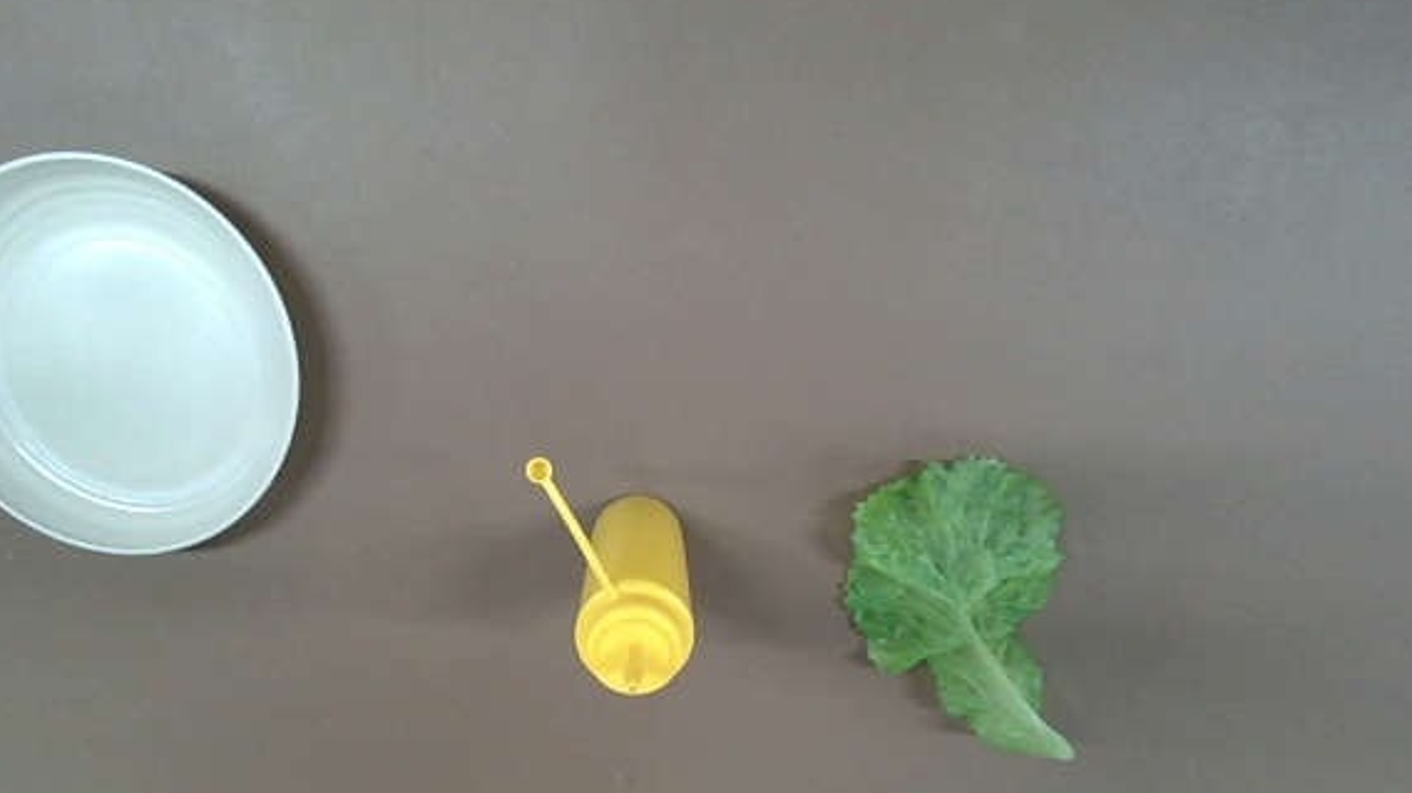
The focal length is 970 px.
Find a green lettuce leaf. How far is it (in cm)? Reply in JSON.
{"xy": [955, 543], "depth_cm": 49.5}
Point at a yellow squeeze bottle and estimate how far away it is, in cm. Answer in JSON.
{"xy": [635, 612], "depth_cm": 37.4}
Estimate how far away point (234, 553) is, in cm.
52.8
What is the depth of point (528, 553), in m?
0.523
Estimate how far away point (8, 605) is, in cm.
54.0
